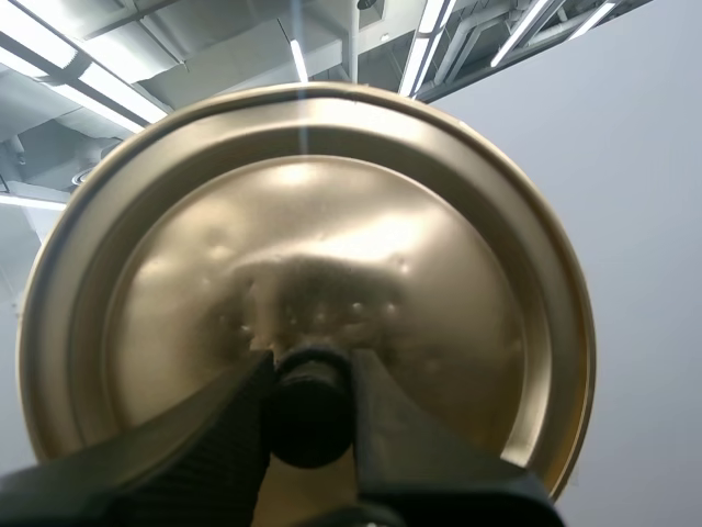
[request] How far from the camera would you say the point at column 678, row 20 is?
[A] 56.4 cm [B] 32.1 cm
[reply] [A] 56.4 cm
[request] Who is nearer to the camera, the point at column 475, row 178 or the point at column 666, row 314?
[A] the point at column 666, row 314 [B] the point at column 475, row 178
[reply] [B] the point at column 475, row 178
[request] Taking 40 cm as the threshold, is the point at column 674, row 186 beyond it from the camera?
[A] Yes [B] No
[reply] [A] Yes
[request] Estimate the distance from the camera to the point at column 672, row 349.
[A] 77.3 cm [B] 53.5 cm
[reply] [B] 53.5 cm
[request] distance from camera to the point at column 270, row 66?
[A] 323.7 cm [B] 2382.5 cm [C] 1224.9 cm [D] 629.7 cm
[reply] [A] 323.7 cm
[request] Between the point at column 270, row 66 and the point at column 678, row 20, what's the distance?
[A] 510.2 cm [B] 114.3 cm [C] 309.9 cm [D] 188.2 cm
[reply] [C] 309.9 cm
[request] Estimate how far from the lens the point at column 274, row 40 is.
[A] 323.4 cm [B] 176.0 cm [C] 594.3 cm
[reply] [A] 323.4 cm
